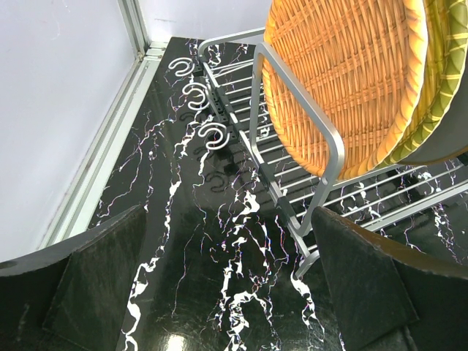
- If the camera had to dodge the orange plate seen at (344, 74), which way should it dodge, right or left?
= left
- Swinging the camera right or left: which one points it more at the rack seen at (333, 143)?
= right
